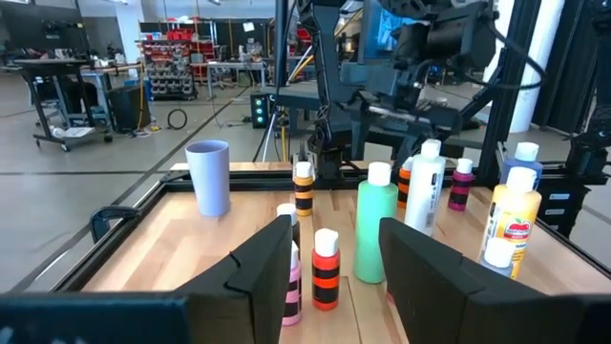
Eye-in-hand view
If the gripper's fingertips are the origin and the axes are the camera's (x right, y down, z forward), what are the green bottle's coordinates in millimetres?
(75, 17, 274)
